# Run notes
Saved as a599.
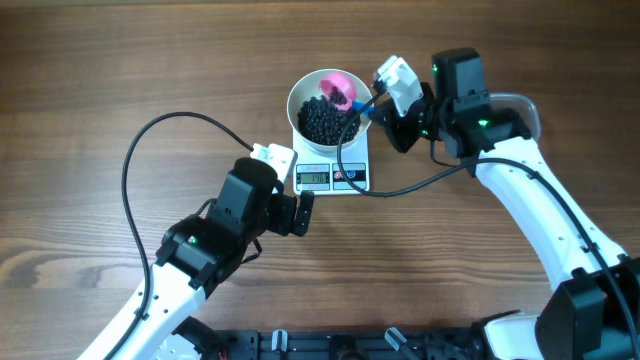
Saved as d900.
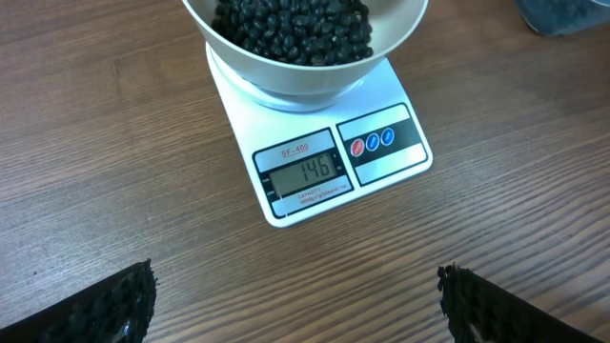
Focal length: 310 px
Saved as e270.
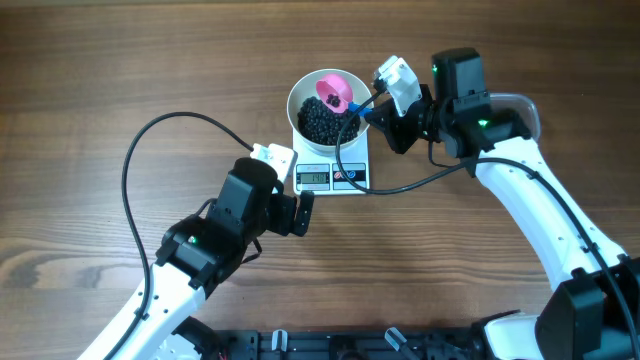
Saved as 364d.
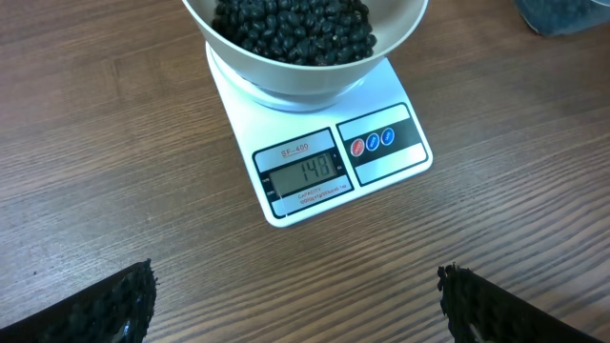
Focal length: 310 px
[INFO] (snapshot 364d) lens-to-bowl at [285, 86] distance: 198 millimeters
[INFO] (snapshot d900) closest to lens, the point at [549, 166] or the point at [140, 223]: the point at [140, 223]
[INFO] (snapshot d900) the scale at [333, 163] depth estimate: 250 millimeters
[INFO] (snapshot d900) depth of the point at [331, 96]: 235 millimeters
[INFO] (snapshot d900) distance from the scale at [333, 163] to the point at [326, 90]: 65 millimeters
